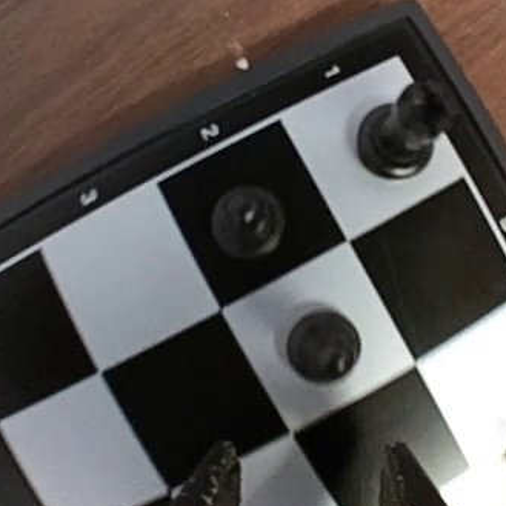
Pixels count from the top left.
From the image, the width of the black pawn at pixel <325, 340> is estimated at 16 millimetres.
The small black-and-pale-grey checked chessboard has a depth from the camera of 103 millimetres.
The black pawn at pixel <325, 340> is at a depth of 105 millimetres.
